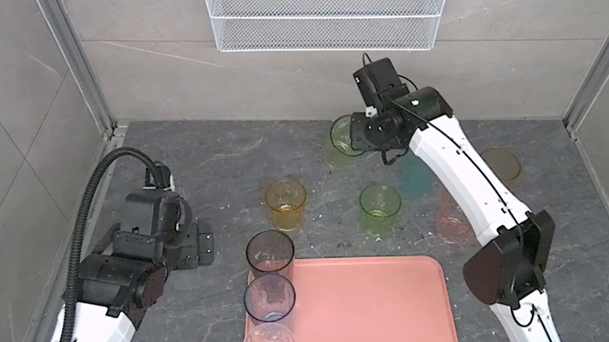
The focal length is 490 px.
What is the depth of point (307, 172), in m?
1.14
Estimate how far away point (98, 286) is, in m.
0.50
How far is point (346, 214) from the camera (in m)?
1.06
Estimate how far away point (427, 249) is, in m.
1.01
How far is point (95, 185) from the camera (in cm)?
52.9
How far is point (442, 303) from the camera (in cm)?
92.0
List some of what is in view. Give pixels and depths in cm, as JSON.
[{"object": "blue tall glass", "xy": [268, 300], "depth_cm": 86.0}, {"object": "dark grey tall glass", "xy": [266, 247], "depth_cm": 85.1}, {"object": "green short glass", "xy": [379, 208], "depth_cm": 104.7}]
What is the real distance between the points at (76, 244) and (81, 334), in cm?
8.9
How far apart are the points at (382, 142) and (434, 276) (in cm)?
31.2
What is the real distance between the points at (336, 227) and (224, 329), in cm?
30.5
